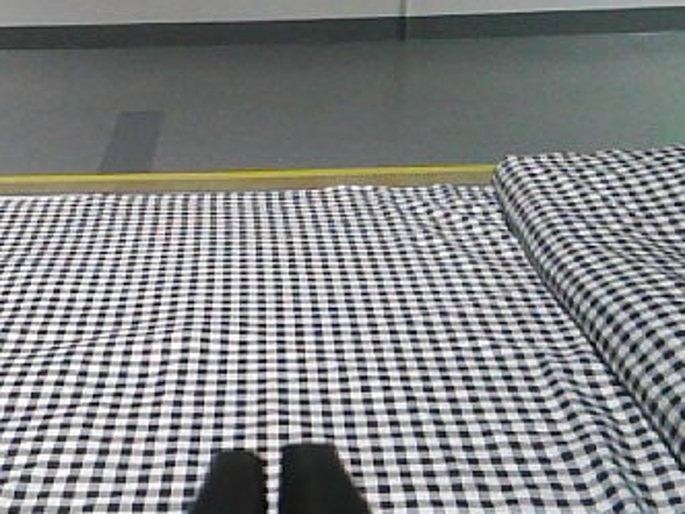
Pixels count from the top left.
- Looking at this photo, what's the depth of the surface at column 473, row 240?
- 131.9 cm
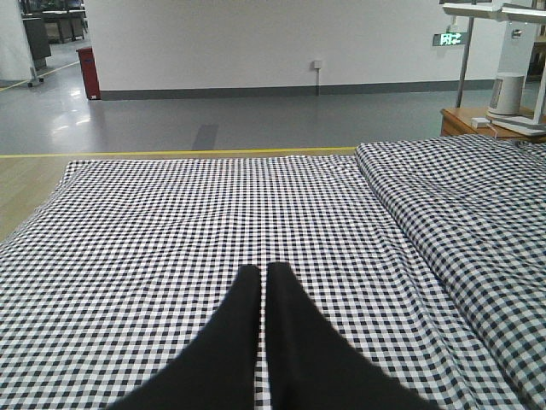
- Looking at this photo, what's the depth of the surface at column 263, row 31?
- 418.2 cm
